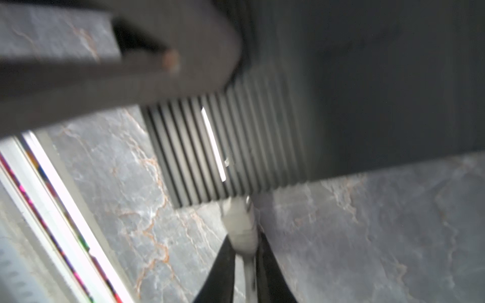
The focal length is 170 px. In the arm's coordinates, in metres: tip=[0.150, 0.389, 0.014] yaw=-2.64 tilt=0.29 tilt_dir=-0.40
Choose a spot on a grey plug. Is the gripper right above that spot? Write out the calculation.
Grey plug: at (240, 228)
Going straight down, the gripper lands at: (243, 242)
Error right in the image ≈ 0.001 m
Error up in the image ≈ 0.019 m
Image right, in the arm's axes = (cos(yaw), sin(yaw)) = (cos(-2.64), sin(-2.64)) = (-0.877, -0.481)
Image up, in the arm's axes = (-sin(yaw), cos(yaw)) = (0.481, -0.877)
Move = error right × image right + error up × image up = 0.001 × (-0.877, -0.481) + 0.019 × (0.481, -0.877) = (0.008, -0.017) m
Target = tip + move = (0.150, 0.389) + (0.008, -0.017) = (0.158, 0.372) m
Distance to move = √(0.008² + (-0.017)²) = 0.019 m
Lined up (within 0.02 m)? 0.019 < 0.02, so yes
